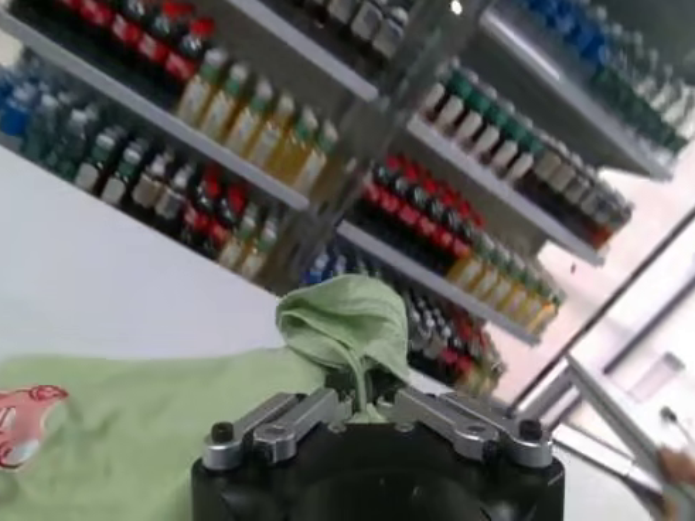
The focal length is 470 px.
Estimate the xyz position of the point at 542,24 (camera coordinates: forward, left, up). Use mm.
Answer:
(1358, -559, 675)

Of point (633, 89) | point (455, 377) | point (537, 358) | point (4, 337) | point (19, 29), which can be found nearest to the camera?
point (4, 337)

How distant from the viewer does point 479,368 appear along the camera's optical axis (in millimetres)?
1697

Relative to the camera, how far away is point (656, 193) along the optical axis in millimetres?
2194

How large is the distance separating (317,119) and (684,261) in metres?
2.101

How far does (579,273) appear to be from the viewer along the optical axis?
72.45 inches

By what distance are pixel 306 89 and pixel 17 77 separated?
82.1 cm

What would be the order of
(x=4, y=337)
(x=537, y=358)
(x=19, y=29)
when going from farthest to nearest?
1. (x=537, y=358)
2. (x=19, y=29)
3. (x=4, y=337)

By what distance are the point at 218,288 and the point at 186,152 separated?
3.731 feet

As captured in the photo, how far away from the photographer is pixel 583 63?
4.644 feet

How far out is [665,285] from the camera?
2452 mm

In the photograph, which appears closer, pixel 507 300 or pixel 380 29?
pixel 380 29

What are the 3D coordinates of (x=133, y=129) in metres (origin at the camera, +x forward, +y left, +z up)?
(1.425, 0.663, 0.405)

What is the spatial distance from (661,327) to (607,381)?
4.403 feet

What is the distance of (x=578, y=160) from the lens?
149.9 centimetres

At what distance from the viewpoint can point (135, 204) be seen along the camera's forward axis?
1.296 m

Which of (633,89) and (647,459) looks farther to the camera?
(633,89)

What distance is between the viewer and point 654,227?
7.422 ft

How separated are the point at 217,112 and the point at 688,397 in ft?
9.993

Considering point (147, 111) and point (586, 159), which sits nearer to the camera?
point (147, 111)

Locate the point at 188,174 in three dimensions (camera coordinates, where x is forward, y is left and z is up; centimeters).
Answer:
(138.1, 47.5, 25.5)

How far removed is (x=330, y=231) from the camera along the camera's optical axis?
129.5cm

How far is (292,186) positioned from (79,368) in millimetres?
1094
